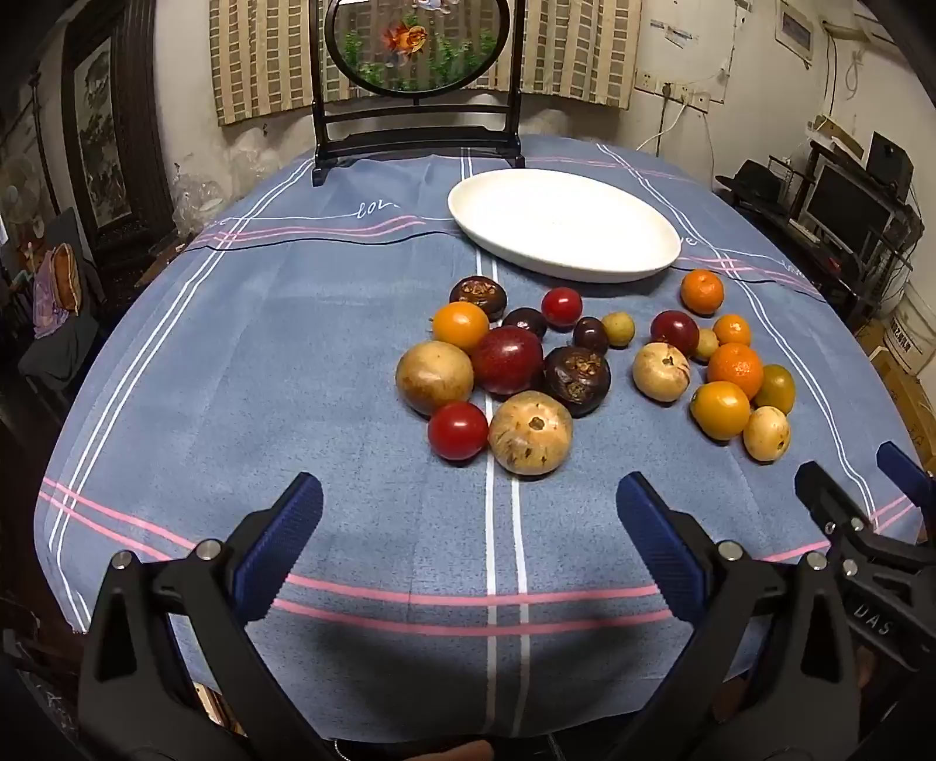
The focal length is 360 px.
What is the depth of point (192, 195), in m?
1.036
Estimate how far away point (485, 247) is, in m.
0.301
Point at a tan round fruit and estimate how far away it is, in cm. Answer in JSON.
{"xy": [531, 429], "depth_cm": 17.4}
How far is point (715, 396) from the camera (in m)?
0.186
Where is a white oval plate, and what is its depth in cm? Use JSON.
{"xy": [550, 223], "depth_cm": 37.6}
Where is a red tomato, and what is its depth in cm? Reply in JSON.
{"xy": [456, 426], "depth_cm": 17.5}
